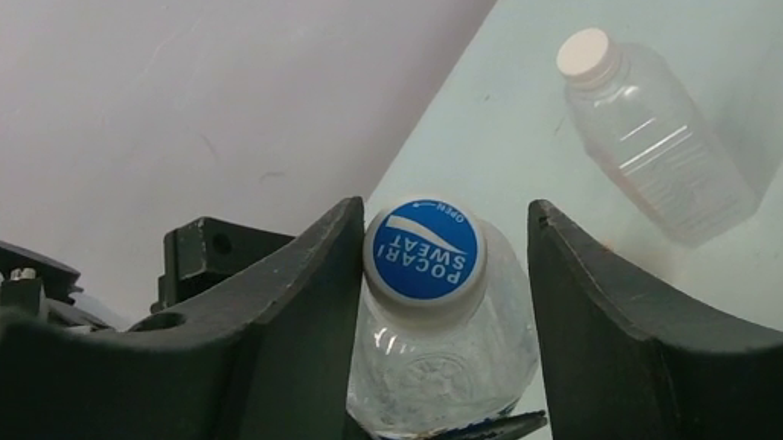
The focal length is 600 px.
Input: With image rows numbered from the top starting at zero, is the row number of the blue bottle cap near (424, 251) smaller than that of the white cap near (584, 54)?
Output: no
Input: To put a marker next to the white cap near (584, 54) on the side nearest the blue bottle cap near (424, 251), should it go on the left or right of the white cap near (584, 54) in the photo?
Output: left
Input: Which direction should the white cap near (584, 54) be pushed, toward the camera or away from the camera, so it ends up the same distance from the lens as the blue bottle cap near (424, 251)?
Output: toward the camera
